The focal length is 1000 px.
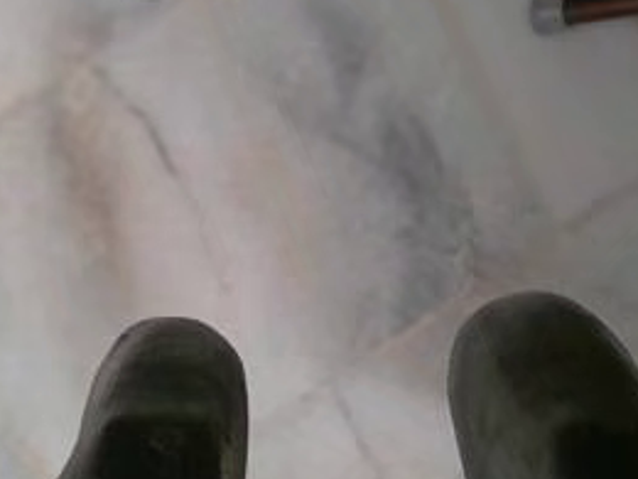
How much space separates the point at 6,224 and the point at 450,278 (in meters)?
0.30

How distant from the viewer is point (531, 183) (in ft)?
2.28

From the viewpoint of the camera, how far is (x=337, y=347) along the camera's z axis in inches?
26.33

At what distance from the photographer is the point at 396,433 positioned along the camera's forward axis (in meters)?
0.66

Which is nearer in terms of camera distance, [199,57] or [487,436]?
[487,436]

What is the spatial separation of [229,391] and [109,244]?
607 millimetres

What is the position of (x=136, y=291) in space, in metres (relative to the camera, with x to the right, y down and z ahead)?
(-0.125, 0.036, 0.669)

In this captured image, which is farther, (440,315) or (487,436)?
(440,315)

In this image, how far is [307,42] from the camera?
703 millimetres

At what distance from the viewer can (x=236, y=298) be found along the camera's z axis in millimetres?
671

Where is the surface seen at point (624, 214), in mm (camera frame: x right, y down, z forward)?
(210, -16, 693)

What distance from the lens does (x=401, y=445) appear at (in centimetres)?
66.0

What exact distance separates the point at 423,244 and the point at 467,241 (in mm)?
30

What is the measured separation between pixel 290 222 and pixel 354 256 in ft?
0.16

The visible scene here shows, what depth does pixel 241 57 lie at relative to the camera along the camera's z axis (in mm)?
699

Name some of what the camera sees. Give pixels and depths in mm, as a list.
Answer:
- floor (231, 146): 689 mm

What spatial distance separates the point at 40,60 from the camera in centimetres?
69.2
